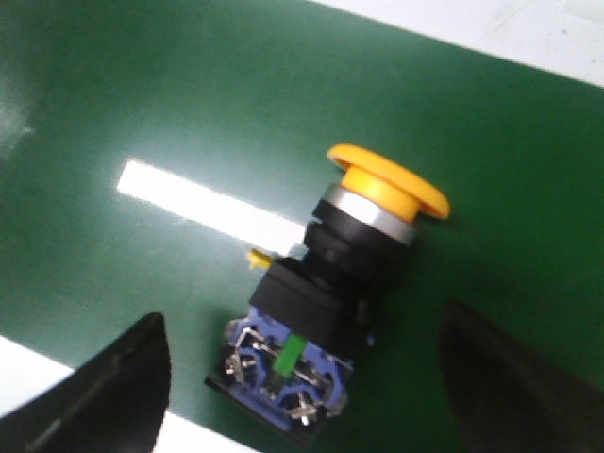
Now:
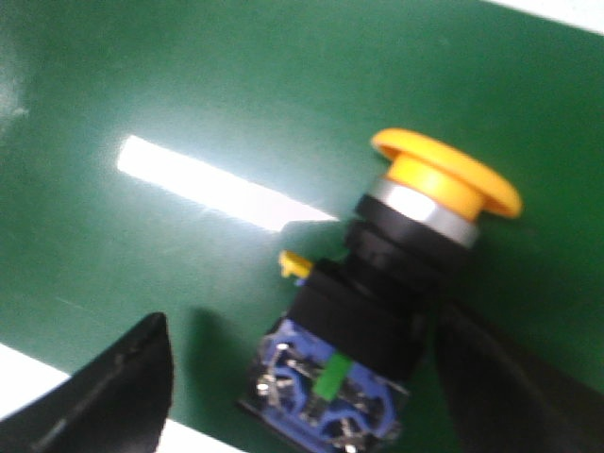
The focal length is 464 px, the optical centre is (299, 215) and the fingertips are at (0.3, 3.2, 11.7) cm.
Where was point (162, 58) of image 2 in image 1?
[152, 86]
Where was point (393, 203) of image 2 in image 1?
[344, 207]
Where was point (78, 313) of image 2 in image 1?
[72, 308]
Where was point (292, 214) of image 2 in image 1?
[261, 220]
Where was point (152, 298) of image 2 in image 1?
[138, 294]
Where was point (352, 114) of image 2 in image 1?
[315, 133]
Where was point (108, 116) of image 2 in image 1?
[103, 135]
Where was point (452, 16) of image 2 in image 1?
[402, 50]
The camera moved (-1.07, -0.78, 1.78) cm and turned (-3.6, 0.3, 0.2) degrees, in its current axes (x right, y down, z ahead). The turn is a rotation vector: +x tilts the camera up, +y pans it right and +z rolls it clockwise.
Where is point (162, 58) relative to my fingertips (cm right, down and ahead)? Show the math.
In image 1: (152, 86)
Lens distortion: small
Corrected for the turn = (152, 86) rotated by (3.6, -0.3, -0.2) degrees = (146, 54)
Parallax in x = 146 - 162 = -16 px
Pixels from centre = 146 - 299 = -153 px
Depth = (focal length · move right - pixels from centre · move ahead) / parallax = (464 · (-1.07) - (-153) · 1.78) / (-16) = (-496.48 - (-272.34)) / (-16) = -224.14 / (-16) = 14.0 cm
Right of the camera = (x - centre x) · depth / focal length = (162 - 299) · 14.0 / 464 = -4.1 cm
Down from the camera = (y - centre y) · depth / focal length = (58 - 215) · 14.0 / 464 = -4.7 cm
From the fingertips = (right, down, depth) - fingertips = (-4.1, -4.7, 14.0) - (0.3, 3.2, 11.7) = (-4.4, -7.9, 2.3) cm
Is that point where the fingertips would close? no
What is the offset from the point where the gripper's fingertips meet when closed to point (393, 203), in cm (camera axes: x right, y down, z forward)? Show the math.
In image 1: (344, 207)
Lens distortion: small
Corrected for the turn = (344, 207) rotated by (3.6, -0.3, -0.2) degrees = (342, 178)
Parallax in x = 342 - 393 = -51 px
Pixels from centre = 342 - 299 = 43 px
Depth = (focal length · move right - pixels from centre · move ahead) / parallax = (464 · (-1.07) - 43 · 1.78) / (-51) = (-496.48 - 76.54) / (-51) = -573.02 / (-51) = 11.2 cm
Right of the camera = (x - centre x) · depth / focal length = (393 - 299) · 11.2 / 464 = 2.3 cm
Down from the camera = (y - centre y) · depth / focal length = (203 - 215) · 11.2 / 464 = -0.3 cm
From the fingertips = (right, down, depth) - fingertips = (2.3, -0.3, 11.2) - (0.3, 3.2, 11.7) = (2.0, -3.5, -0.5) cm
Is that point where the fingertips would close? no
